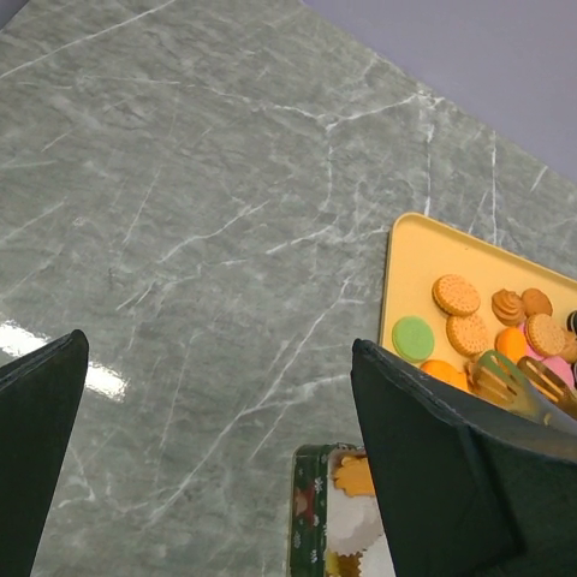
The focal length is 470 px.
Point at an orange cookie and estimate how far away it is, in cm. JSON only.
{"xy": [543, 331], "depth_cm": 50.9}
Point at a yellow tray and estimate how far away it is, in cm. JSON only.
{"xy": [426, 249], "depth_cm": 51.3}
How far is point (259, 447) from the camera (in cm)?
38.5
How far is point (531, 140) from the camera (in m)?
0.624
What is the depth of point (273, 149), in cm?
48.8
